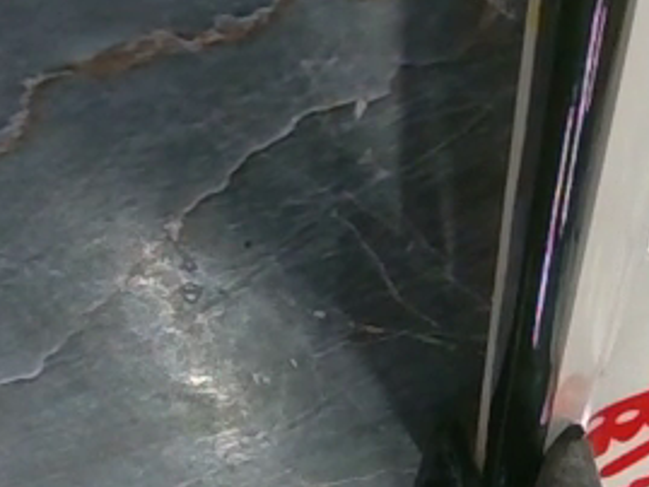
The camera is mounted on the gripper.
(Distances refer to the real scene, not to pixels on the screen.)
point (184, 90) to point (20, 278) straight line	1.1 inches
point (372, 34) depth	3.8 inches
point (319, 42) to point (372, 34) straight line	0.2 inches
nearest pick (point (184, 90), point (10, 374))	point (184, 90)
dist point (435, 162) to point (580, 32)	0.8 inches
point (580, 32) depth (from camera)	3.8 inches
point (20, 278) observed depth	4.3 inches
